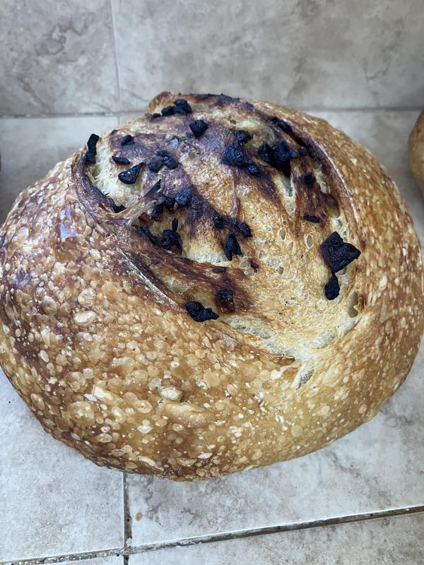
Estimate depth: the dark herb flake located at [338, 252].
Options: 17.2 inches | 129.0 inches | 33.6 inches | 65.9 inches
17.2 inches
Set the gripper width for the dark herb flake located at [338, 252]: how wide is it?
0.6 inches
